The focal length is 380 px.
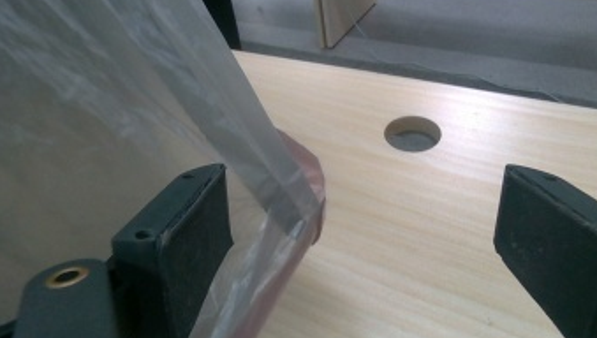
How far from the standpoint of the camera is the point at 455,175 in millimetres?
293

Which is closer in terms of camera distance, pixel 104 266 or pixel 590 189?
pixel 104 266

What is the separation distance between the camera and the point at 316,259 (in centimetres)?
26.2

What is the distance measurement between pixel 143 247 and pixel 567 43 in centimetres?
194.1

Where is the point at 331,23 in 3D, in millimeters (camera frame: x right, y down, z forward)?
(153, -656, 1703)

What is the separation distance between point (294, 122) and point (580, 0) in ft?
6.849

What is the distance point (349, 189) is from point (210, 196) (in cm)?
22.1

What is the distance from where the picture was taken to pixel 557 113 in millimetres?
324

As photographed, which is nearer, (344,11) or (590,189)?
(590,189)

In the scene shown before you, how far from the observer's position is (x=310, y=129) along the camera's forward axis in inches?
14.17

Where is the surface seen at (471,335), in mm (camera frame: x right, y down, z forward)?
(98, 94, 211)

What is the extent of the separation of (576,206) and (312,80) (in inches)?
14.35

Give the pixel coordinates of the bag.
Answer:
(87, 81)

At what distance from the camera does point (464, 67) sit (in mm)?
1502

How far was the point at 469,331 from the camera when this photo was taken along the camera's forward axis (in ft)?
0.698

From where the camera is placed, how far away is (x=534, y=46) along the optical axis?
5.031 ft

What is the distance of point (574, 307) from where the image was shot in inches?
2.75

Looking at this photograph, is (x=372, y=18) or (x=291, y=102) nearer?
(x=291, y=102)
